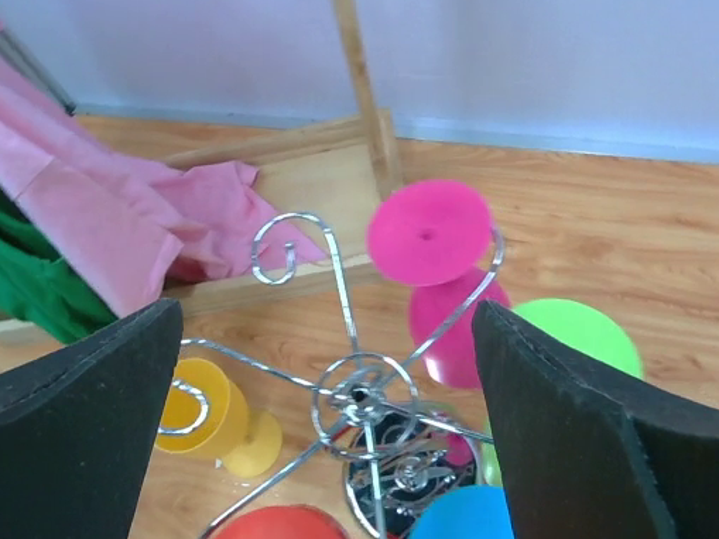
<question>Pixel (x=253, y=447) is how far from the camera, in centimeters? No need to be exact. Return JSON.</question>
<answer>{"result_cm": 58}</answer>
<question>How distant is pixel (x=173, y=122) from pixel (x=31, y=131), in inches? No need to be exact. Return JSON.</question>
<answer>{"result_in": 21}</answer>
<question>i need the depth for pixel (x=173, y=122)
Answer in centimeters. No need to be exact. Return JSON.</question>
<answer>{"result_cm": 89}</answer>
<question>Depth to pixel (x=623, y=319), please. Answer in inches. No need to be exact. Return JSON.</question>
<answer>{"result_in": 24}</answer>
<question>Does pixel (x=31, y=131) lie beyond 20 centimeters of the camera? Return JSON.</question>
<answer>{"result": true}</answer>
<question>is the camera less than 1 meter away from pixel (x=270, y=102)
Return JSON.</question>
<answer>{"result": true}</answer>
